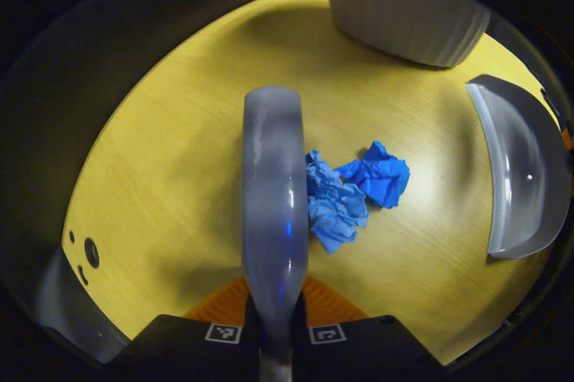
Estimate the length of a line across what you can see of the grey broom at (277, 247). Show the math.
Actual size ≈ 3.6 cm
Edge pixels: (242, 247), (307, 247)
Size in the image = 307 − 242 = 65 px
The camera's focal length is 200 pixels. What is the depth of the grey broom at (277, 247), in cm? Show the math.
Distance = focal length × actual size / size in the image = 200 × 3.6 / 65 = 11.1 cm
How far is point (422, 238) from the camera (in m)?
0.134
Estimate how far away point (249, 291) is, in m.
0.105
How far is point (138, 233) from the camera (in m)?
0.180
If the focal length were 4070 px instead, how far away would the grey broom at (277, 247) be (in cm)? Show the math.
Distance = focal length × actual size / size in the image = 4070 × 3.6 / 65 = 225.4 cm
